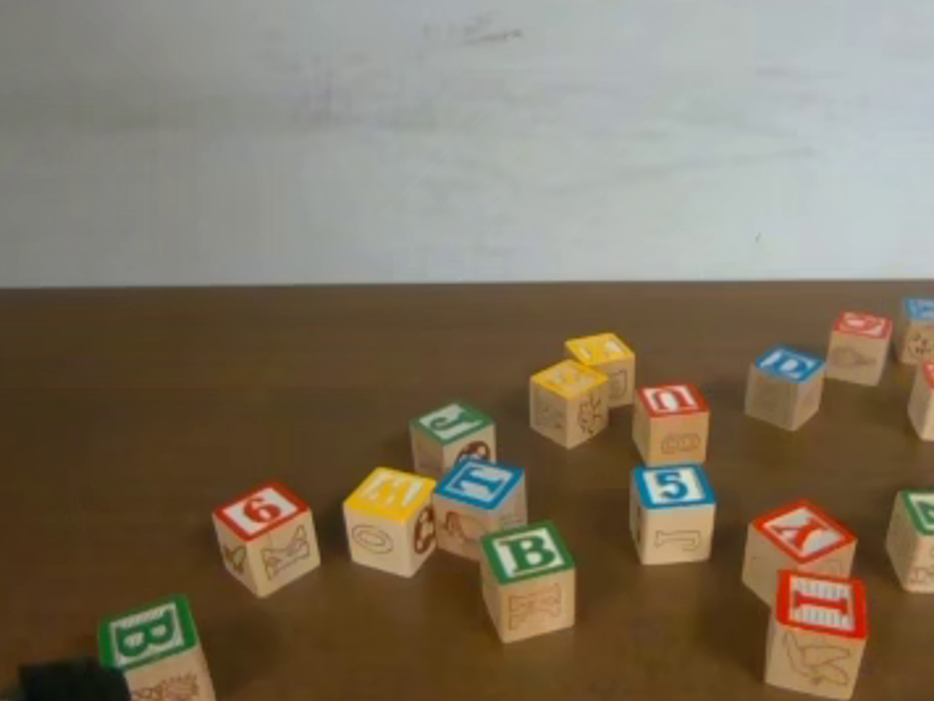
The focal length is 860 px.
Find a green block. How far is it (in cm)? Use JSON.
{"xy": [145, 634], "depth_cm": 29.3}
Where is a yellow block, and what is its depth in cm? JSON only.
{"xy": [392, 494], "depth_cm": 35.9}
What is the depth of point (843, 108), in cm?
56.4
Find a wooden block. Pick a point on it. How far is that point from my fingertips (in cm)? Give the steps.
Where the fingertips would meet: at (537, 697), depth ≈ 9.5 cm
Wooden block: at (526, 552), depth ≈ 32.7 cm
Ahead = object depth − fingertip depth = 32.7 − 9.5 = 23.2 cm
Right of the fingertips ≈ -0.7 cm
Down from the fingertips ≈ 2.6 cm
Straight-line distance = √(ahead² + right² + down²) = √(23.2² + (-0.7)² + 2.6²) = 23.4 cm
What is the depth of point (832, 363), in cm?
49.6
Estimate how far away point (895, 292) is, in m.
0.604
